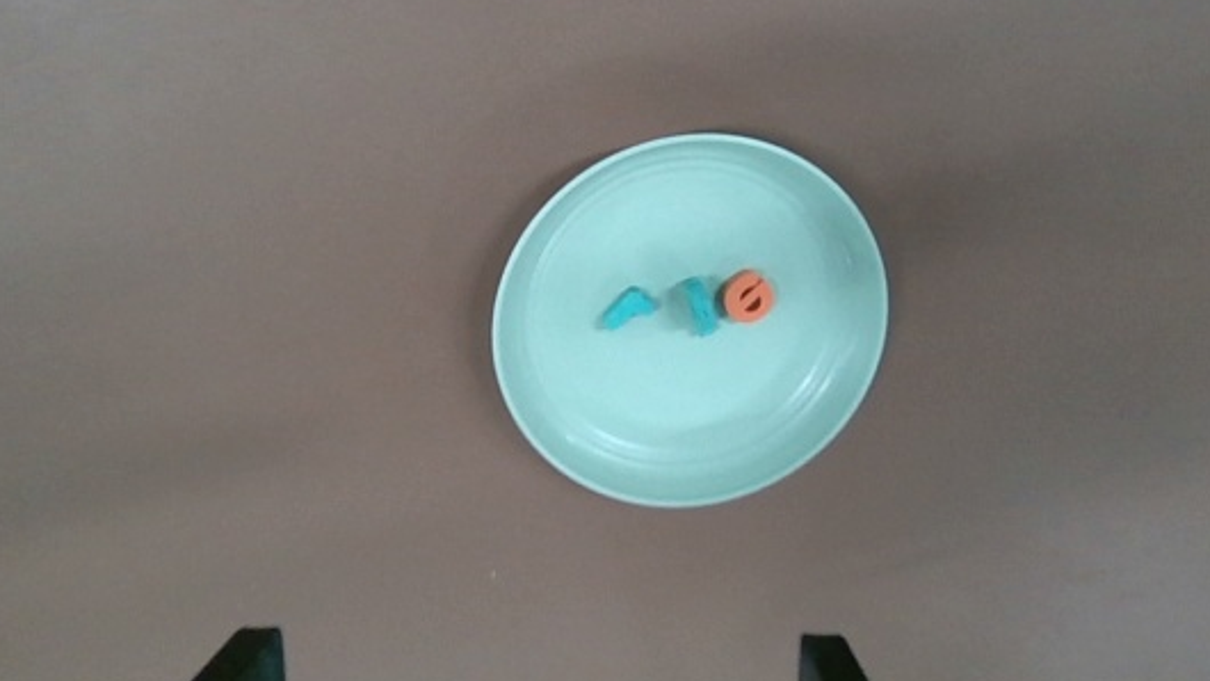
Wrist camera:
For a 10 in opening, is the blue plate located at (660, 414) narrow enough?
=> Yes.
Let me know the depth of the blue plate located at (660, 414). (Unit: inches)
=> About 18.8 in.
